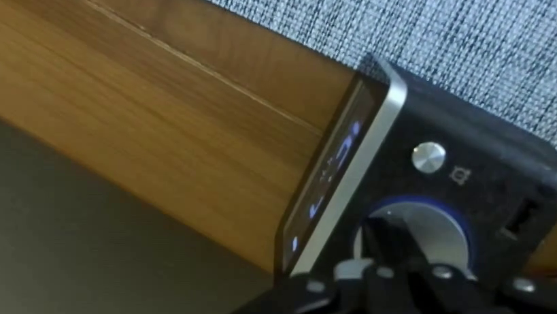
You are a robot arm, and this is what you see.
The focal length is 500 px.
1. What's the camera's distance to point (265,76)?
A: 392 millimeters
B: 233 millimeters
B
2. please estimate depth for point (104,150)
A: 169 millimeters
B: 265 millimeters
B
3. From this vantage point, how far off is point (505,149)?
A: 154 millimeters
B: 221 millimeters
A
